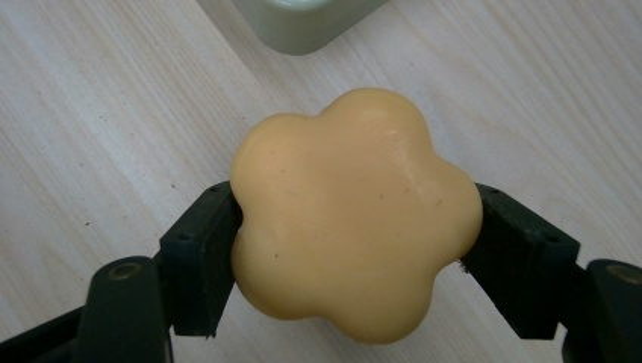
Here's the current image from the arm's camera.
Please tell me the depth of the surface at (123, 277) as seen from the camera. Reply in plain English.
The camera is 6.2 cm from the surface at (123, 277).
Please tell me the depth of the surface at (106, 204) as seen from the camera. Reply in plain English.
The camera is 13.9 cm from the surface at (106, 204).
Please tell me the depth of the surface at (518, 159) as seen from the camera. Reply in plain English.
The camera is 15.7 cm from the surface at (518, 159).
